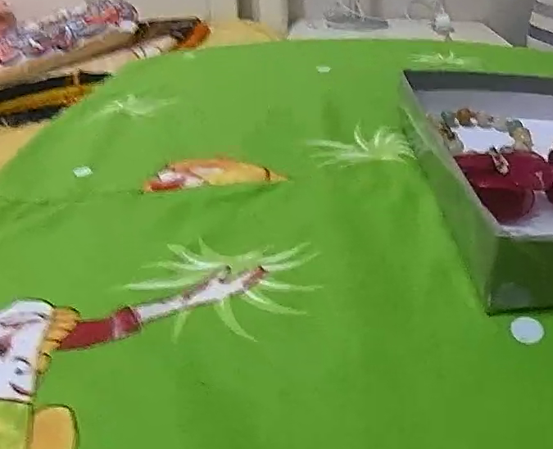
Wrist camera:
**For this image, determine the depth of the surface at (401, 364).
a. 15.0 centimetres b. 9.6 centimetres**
a

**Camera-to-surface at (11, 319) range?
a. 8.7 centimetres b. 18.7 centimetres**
b

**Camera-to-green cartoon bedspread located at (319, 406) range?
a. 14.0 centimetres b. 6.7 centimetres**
a

